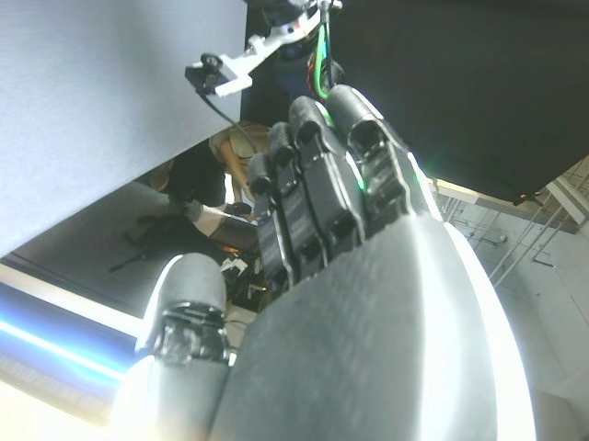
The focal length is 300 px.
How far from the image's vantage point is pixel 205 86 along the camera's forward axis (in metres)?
0.338

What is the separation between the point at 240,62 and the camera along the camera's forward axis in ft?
1.086

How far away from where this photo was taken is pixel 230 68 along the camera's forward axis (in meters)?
0.330
